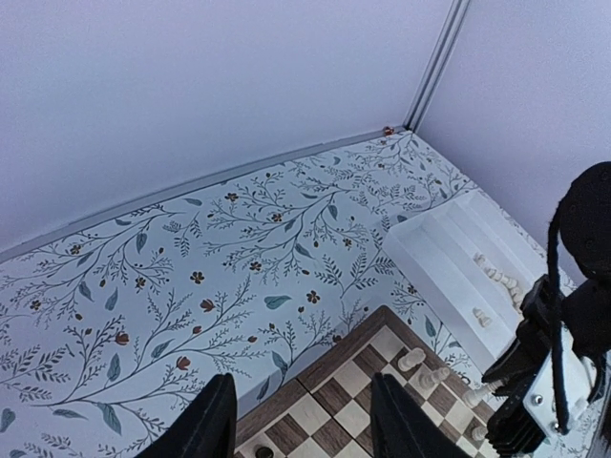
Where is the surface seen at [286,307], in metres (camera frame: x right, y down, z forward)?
(-0.019, 0.098, 0.374)

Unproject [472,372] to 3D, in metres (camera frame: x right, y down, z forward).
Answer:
(0.220, 0.193, 0.355)

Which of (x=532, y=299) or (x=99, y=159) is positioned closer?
(x=532, y=299)

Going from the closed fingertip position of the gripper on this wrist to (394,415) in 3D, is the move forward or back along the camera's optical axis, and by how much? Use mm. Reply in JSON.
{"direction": "back", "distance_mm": 22}

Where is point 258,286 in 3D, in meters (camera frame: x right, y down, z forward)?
(-0.054, 0.075, 0.386)

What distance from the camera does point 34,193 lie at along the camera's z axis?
1.063 feet

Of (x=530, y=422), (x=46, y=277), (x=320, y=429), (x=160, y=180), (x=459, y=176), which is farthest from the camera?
(x=459, y=176)

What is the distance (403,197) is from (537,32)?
1.513 ft

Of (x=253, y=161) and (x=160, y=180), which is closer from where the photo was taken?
(x=160, y=180)

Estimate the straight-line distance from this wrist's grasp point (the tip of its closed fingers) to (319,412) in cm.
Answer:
22.2

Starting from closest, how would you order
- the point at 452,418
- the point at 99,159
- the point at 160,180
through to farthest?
the point at 452,418 → the point at 99,159 → the point at 160,180

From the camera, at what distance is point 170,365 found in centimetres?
29.7

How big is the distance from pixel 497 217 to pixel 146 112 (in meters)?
0.61

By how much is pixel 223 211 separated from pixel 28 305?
0.30 metres

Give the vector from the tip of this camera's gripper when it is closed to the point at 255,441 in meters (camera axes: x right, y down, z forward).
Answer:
(-0.043, 0.143, 0.152)

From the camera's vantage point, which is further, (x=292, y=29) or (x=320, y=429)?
(x=292, y=29)

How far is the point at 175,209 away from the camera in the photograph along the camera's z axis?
0.44 metres

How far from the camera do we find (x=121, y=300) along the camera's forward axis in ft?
1.09

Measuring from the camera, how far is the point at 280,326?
1.169 feet

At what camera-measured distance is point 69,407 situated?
23.5 centimetres

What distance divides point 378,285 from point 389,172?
10.36 inches

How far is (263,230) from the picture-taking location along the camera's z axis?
44.5cm

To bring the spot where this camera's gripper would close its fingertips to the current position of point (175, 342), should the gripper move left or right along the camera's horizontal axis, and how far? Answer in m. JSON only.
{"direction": "left", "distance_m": 0.137}

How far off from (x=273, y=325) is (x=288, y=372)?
0.06 meters

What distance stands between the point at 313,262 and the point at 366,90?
386 millimetres

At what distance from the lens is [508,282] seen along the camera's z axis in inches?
18.00

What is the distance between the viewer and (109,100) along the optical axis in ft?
1.06
